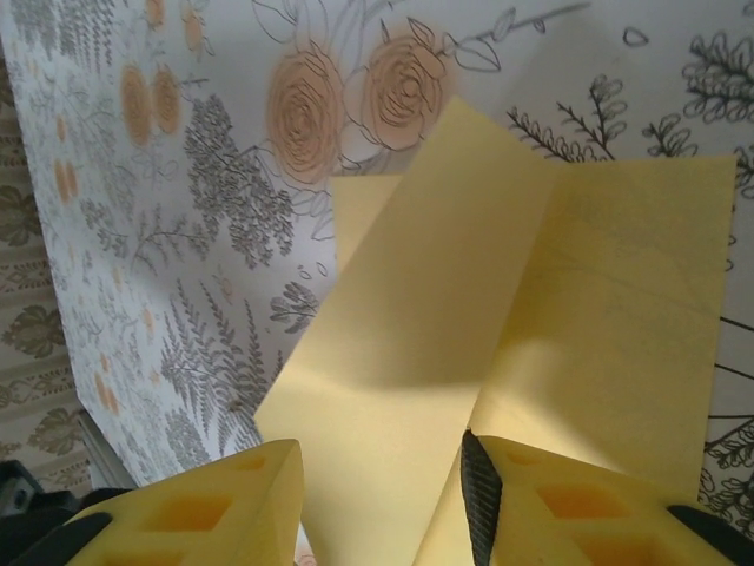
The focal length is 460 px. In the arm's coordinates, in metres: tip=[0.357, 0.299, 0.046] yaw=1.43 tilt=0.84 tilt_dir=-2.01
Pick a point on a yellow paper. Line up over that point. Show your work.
Yellow paper: pixel (375, 389)
Where the gripper would land: (450, 420)
Gap right in the image ≈ -0.016 m
Gap up in the image ≈ 0.006 m
Image right, in the arm's axes = (cos(yaw), sin(yaw)) = (cos(1.43), sin(1.43)) = (0.140, 0.990)
Image up, in the arm's axes = (-sin(yaw), cos(yaw)) = (-0.990, 0.140)
Move = gap right × image right + gap up × image up = -0.016 × (0.140, 0.990) + 0.006 × (-0.990, 0.140) = (-0.008, -0.015) m
Goal = tip + move = (0.357, 0.299) + (-0.008, -0.015) = (0.349, 0.284) m
Length of the move = √((-0.008)² + (-0.015)²) = 0.017 m
Lined up to begin with (within 0.02 m)? 0.017 < 0.02, so yes
